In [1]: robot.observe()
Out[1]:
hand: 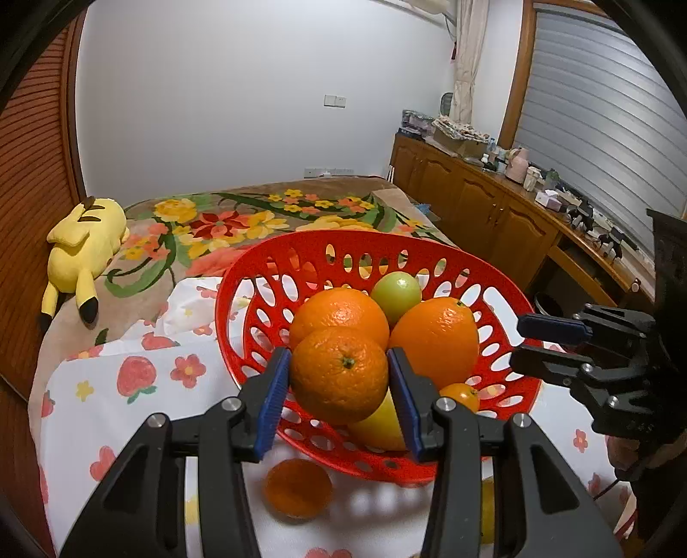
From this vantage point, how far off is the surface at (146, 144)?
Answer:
1238 millimetres
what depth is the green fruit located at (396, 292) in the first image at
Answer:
235 millimetres
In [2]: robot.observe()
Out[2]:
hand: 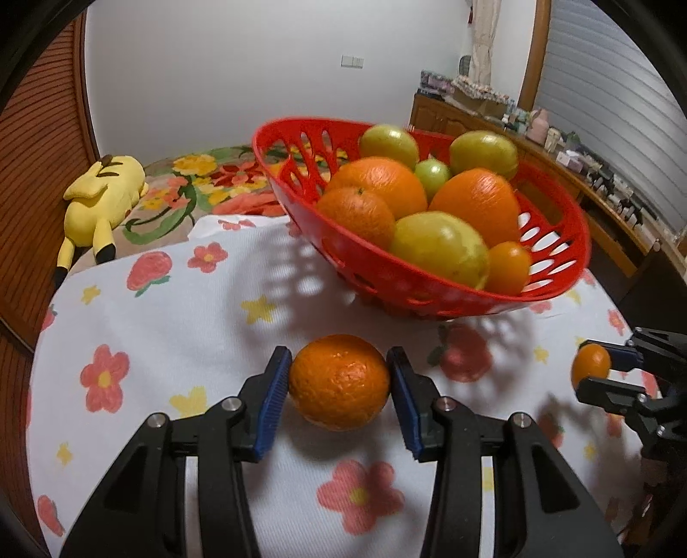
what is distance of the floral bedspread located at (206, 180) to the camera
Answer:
836 millimetres
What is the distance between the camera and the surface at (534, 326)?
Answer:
190 millimetres
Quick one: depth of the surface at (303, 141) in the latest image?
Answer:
206 millimetres
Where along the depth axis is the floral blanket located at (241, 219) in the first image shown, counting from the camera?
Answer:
945 millimetres
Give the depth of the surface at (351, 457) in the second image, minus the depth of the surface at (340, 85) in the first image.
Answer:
-1399 millimetres
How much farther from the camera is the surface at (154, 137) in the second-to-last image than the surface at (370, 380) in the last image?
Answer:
1142 millimetres
